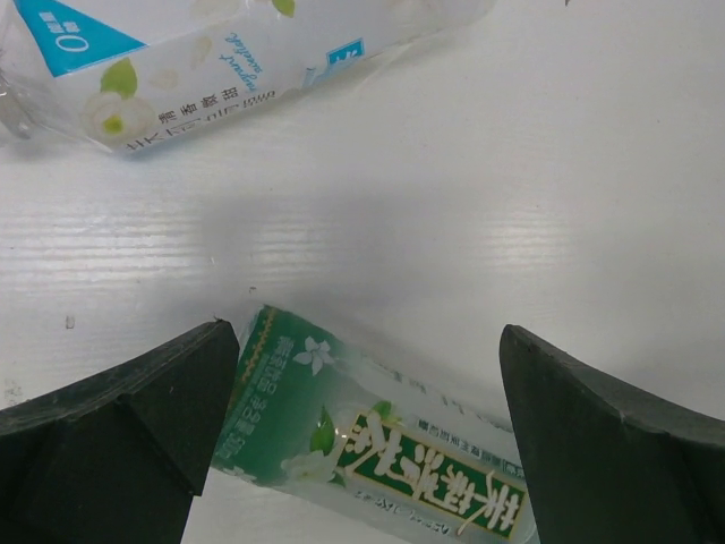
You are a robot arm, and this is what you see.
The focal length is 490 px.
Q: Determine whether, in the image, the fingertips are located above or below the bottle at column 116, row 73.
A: below
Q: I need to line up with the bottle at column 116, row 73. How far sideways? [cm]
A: left by 7.9 centimetres
